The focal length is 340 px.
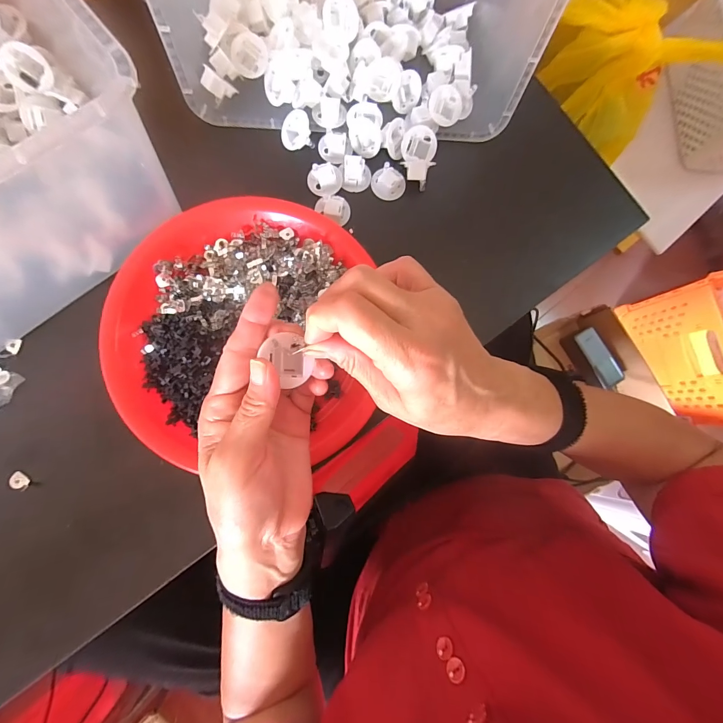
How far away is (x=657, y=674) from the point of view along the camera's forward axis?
0.164 m

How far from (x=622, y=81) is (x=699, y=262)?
1.149 meters

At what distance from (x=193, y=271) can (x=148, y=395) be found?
0.111 m

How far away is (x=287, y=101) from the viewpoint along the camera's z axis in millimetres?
323

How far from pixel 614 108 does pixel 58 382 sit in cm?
82.6

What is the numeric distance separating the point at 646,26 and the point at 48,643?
97.4 centimetres

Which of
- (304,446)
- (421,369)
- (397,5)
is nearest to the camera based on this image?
(421,369)

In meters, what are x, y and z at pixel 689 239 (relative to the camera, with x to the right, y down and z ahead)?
(1.234, -0.461, 1.286)

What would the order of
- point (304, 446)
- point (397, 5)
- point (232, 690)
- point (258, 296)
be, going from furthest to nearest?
point (397, 5) → point (232, 690) → point (304, 446) → point (258, 296)

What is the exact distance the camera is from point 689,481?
223 mm

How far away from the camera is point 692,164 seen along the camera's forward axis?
2.180 ft

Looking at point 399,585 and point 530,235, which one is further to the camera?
point 530,235

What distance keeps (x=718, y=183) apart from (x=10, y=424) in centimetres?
112.0

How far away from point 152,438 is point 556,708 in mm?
306

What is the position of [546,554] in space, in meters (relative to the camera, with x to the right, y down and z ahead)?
(0.142, 0.148, 0.261)

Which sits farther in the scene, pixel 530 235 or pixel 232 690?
pixel 530 235

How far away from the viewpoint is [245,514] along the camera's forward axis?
0.183 m

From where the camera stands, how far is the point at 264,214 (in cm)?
30.0

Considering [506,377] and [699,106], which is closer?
[506,377]

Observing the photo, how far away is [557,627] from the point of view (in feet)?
0.684

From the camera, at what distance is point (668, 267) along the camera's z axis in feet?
4.450

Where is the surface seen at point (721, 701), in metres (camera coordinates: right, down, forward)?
(0.150, 0.142, 0.143)

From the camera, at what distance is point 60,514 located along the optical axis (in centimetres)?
28.2
